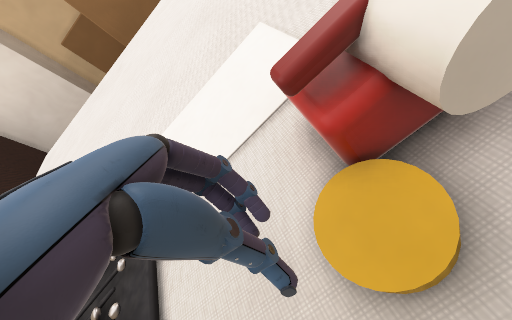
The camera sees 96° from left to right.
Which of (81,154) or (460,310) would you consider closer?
(460,310)

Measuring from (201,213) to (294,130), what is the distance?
0.897ft

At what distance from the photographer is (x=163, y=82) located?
0.902 metres

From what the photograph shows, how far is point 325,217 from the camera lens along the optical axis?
0.222m

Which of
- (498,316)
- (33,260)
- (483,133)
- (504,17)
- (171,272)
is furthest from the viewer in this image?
(171,272)

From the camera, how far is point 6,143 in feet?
9.884

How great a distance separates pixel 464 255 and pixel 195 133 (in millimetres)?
488

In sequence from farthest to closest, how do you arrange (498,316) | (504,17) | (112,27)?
(112,27), (498,316), (504,17)

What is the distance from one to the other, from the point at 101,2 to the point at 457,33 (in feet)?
10.340

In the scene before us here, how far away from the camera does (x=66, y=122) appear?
10.590ft

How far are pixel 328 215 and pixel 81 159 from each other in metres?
0.198

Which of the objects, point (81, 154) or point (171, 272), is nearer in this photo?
point (171, 272)

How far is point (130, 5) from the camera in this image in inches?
95.20

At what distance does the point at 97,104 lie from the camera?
1.762 meters

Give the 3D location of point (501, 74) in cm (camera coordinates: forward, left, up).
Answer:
(14.1, -15.0, 5.2)

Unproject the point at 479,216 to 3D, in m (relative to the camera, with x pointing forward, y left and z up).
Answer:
(0.183, -0.177, -0.045)

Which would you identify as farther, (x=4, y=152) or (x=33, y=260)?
(x=4, y=152)

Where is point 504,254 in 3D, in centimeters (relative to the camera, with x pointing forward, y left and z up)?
(16.7, -17.9, -6.8)

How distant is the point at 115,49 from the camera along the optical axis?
317.3cm

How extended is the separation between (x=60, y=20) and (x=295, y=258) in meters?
3.994

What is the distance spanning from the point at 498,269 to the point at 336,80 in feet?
0.606

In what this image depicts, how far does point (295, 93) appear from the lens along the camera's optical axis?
19.2 centimetres

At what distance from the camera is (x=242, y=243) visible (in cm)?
12.2
